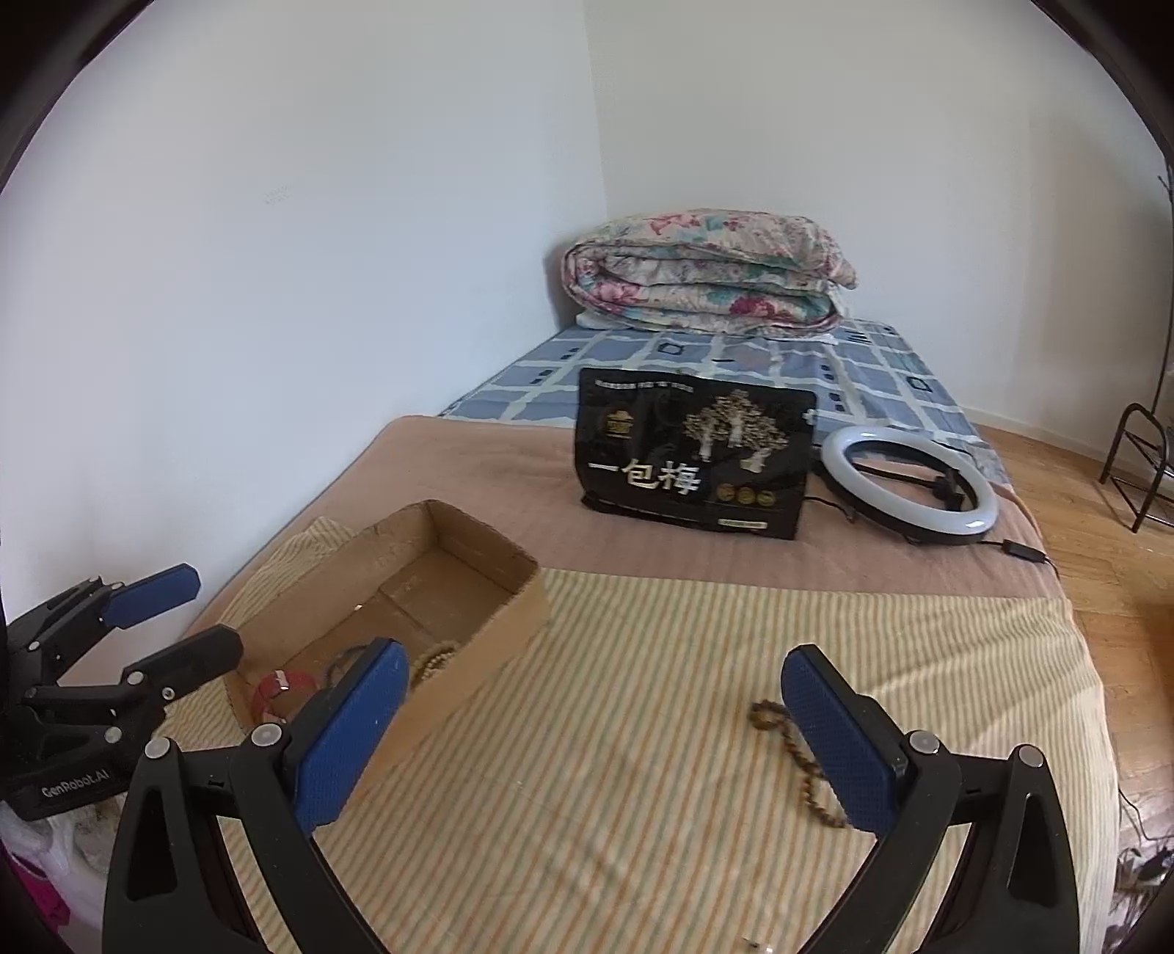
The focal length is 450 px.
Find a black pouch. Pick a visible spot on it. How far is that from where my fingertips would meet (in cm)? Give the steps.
Where the fingertips would meet: at (594, 634), depth ≈ 12.9 cm
Black pouch: at (674, 448), depth ≈ 42.9 cm
Forward = object depth - fingertip depth = 42.9 - 12.9 = 30.0 cm
Right of the fingertips ≈ 8.0 cm
Down from the fingertips ≈ -9.6 cm
Distance = √(forward² + right² + down²) = √(30.0² + 8.0² + (-9.6)²) = 32.5 cm
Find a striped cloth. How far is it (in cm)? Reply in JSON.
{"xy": [601, 803], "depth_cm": 24.3}
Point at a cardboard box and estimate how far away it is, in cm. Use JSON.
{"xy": [425, 577], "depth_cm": 40.9}
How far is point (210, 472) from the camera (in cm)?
40.6
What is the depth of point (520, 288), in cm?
98.8
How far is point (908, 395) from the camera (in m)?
0.736
